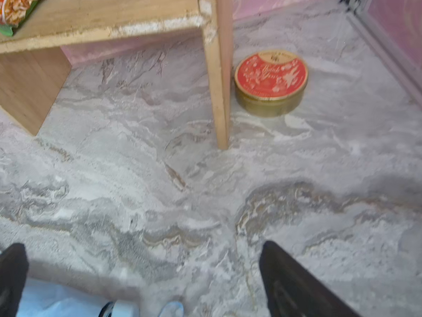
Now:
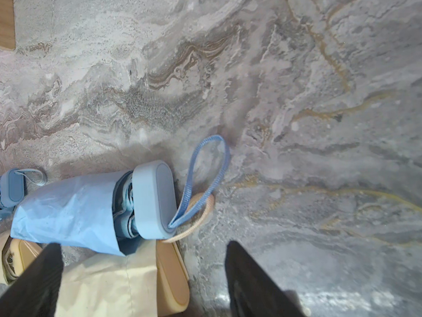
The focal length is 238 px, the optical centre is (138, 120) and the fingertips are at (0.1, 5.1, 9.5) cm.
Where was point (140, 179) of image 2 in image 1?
[119, 314]
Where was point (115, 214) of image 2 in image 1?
out of view
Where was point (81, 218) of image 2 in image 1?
out of view
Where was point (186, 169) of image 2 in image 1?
out of view
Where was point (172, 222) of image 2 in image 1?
out of view
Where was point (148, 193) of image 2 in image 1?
out of view
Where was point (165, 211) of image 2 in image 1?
out of view
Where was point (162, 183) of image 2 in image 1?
out of view
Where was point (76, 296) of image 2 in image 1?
out of view
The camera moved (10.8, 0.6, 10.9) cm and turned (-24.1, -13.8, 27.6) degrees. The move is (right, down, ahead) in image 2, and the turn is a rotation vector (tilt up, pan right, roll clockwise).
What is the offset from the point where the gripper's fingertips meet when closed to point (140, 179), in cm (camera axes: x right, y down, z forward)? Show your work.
Match in image 1: (119, 314)
Lens distortion: small
Without the rotation = (119, 314) rotated by (24.1, 13.8, -27.6) degrees = (230, 169)
Shift in x = 230 - 140 = 90 px
Pixels from centre = 230 - 138 = 92 px
Depth = (focal length × move right - pixels from centre × move ahead) / shift = (238 × 10.8 - 92 × 10.9) / 90 = (2570.4 - 1002.8) / 90 = 1567.6 / 90 = 17.4 cm
Right of the camera ≈ 0.1 cm
Down from the camera ≈ 4.0 cm
From the fingertips = (right, down, depth) - fingertips = (0.1, 4.0, 17.4) - (0.1, 5.1, 9.5) = (0.0, -1.1, 7.9) cm
Between the fingers? no
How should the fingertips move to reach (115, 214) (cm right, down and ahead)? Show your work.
Match in image 1: out of view, so can't triangulate
Depth by eye ≈ 18.8 cm
Right of the camera ≈ -1.8 cm
Down from the camera ≈ 6.9 cm
From the fingertips = (right, down, depth) - fingertips = (-1.8, 6.9, 18.8) - (0.1, 5.1, 9.5) = (-1.9, 1.8, 9.3) cm
Between the fingers? no
